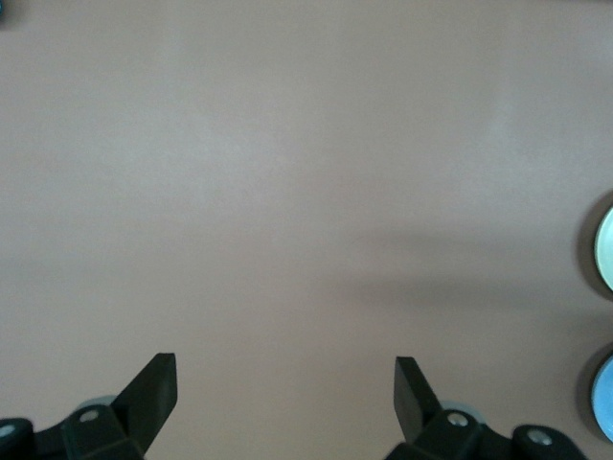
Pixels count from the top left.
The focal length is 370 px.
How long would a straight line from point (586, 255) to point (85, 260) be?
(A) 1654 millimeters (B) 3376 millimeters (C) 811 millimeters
(C)

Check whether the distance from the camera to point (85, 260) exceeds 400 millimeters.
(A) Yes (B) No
(A)

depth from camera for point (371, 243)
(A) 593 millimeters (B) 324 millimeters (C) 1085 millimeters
(A)

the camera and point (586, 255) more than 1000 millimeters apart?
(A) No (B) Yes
(A)

